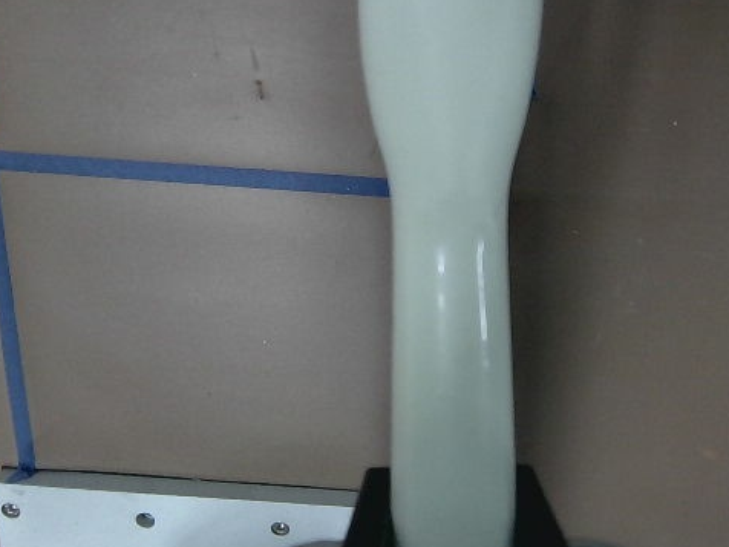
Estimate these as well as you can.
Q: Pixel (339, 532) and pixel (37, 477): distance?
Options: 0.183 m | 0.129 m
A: 0.183 m
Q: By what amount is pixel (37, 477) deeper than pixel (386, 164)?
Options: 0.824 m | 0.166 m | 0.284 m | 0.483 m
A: 0.284 m
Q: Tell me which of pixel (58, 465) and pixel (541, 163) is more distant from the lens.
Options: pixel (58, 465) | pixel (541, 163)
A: pixel (58, 465)
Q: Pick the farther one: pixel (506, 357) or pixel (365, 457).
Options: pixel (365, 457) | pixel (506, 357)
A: pixel (365, 457)
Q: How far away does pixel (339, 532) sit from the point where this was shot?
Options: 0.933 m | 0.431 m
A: 0.431 m
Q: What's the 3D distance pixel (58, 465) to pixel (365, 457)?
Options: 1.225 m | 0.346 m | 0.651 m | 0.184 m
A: 0.184 m
